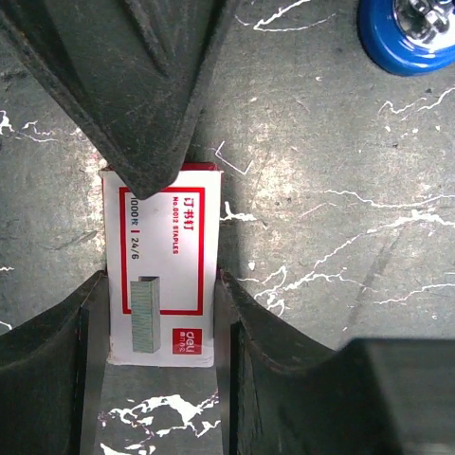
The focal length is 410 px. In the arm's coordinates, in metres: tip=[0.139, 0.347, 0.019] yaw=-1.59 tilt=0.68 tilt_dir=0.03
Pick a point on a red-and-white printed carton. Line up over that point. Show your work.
Red-and-white printed carton: pixel (161, 229)
Going straight down, the gripper lands at: (162, 280)
Error right in the picture ≈ 0.002 m
Error up in the picture ≈ 0.021 m
Picture right, in the arm's axes = (cos(yaw), sin(yaw)) = (cos(-1.59), sin(-1.59)) = (-0.019, -1.000)
Picture up, in the arm's axes = (-sin(yaw), cos(yaw)) = (1.000, -0.019)
Move = error right × picture right + error up × picture up = 0.002 × (-0.019, -1.000) + 0.021 × (1.000, -0.019) = (0.021, -0.002) m
New position = tip + move = (0.139, 0.347) + (0.021, -0.002) = (0.160, 0.345) m
Distance to move = √(0.021² + (-0.002)²) = 0.021 m
Lined up to begin with (within 0.02 m)? 0.021 ≥ 0.02, so no
